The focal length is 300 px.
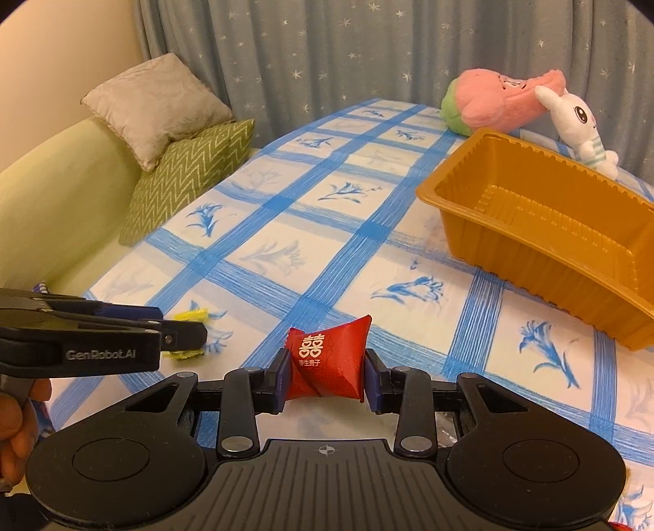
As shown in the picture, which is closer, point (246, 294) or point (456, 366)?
point (456, 366)

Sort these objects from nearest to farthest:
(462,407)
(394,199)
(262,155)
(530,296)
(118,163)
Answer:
1. (462,407)
2. (530,296)
3. (394,199)
4. (262,155)
5. (118,163)

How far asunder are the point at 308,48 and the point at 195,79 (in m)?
0.51

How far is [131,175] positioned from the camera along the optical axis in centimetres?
88.2

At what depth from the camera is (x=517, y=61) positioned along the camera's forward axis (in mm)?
474

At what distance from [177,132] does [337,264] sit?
0.88 meters

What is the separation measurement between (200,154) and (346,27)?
53.3 cm

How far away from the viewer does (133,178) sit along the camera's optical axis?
2.922ft

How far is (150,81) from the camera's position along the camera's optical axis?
76.4 cm

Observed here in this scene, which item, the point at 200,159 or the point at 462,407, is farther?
the point at 200,159

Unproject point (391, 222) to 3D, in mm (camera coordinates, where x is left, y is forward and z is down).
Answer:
(-64, 290, -59)

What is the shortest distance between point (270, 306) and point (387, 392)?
0.485 feet

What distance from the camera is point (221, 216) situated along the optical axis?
32.1 cm

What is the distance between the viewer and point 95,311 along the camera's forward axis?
0.529ft

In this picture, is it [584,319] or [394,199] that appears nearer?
[584,319]

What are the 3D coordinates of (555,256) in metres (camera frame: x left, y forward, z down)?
(-0.149, 0.157, -0.017)

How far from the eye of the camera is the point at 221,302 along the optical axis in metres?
0.23

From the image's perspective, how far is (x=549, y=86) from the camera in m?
0.31

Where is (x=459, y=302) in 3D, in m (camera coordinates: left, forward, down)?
(-0.101, 0.217, 0.015)

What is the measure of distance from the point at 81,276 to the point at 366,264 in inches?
40.30

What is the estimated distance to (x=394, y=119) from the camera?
0.53m

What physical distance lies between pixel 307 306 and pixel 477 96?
0.43 metres

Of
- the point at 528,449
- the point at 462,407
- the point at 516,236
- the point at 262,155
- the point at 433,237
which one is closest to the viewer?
the point at 528,449
